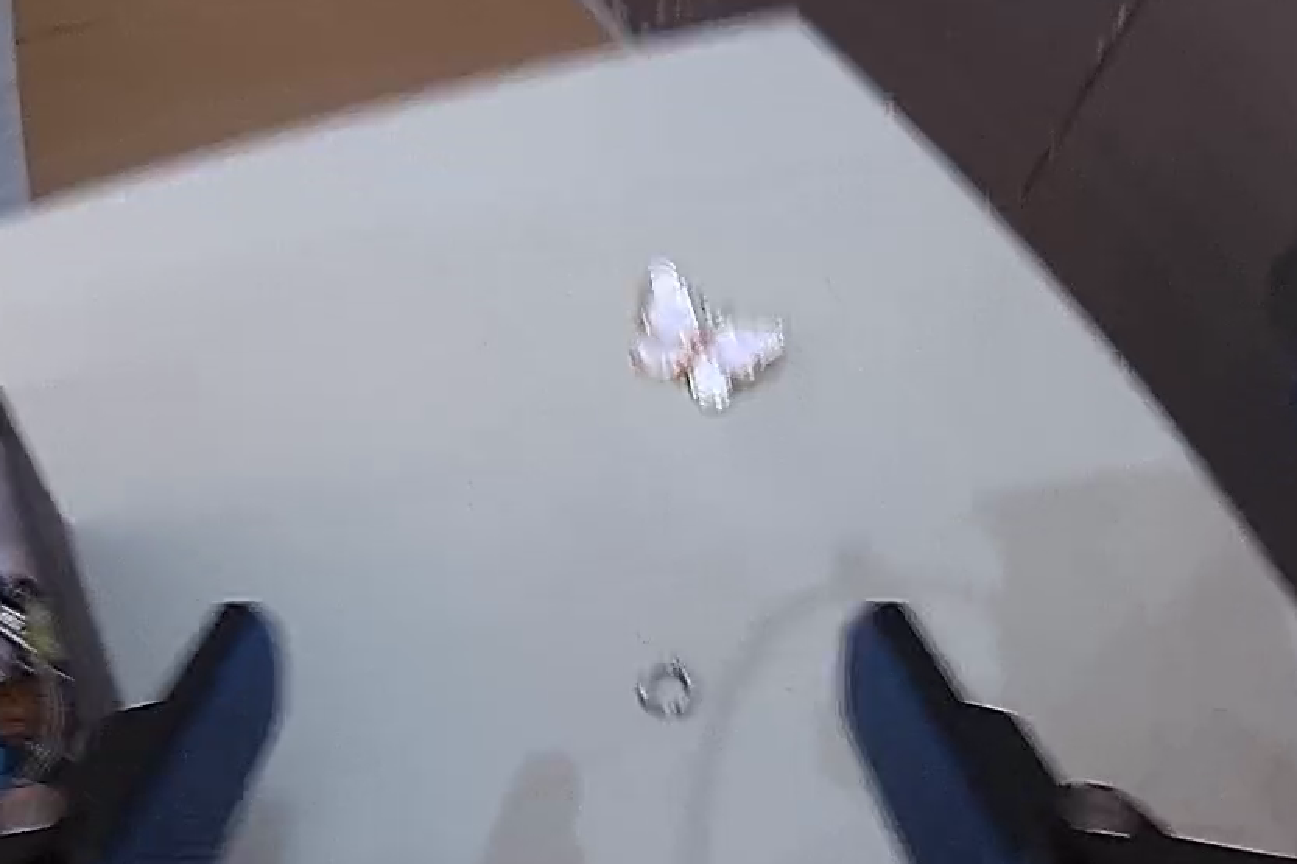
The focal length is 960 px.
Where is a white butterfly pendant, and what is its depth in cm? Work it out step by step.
Location: (690, 344)
Edges: (639, 309), (761, 376)
Span in pixels = √((761 − 639)² + (376 − 309)²) = 139 px
True span ≈ 3.8 cm
Distance = focal length × true span / span in pixels = 960 × 3.8 / 139 = 26.2 cm
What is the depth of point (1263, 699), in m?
0.217
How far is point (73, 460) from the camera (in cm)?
21.3
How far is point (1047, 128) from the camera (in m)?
0.633
